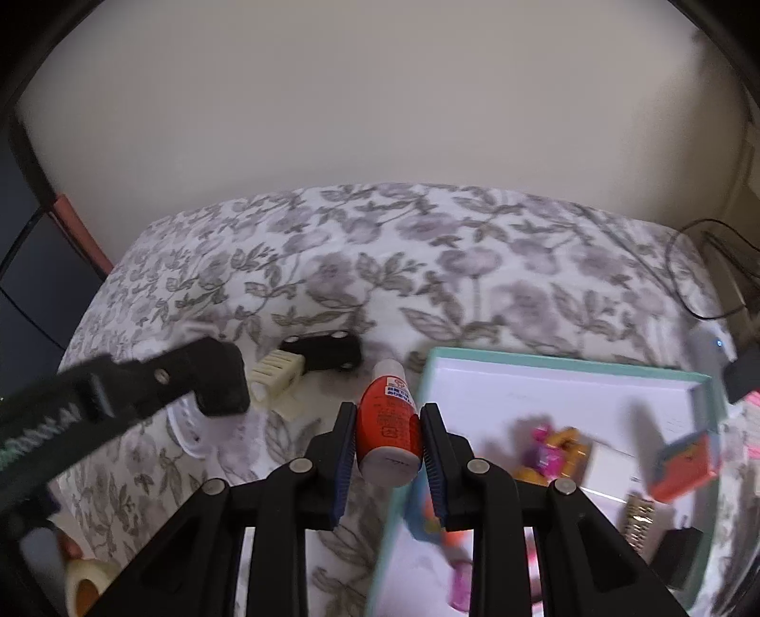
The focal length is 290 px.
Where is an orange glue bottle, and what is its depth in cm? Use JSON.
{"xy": [387, 427], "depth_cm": 10.4}
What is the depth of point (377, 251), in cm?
32.9
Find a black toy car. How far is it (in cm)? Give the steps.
Position in the image: (328, 351)
Edge pixels: (293, 353), (362, 350)
Size in pixels = √((362 − 293)² + (353 − 350)²) = 69 px
Actual size ≈ 6.0 cm
Depth = focal length × actual size ÷ size in pixels = 290 × 6.0 ÷ 69 = 25.2 cm
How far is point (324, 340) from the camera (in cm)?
23.8
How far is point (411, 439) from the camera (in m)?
0.103
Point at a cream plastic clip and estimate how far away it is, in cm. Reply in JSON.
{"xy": [278, 382], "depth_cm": 21.0}
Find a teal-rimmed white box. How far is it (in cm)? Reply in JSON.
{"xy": [561, 368], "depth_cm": 20.0}
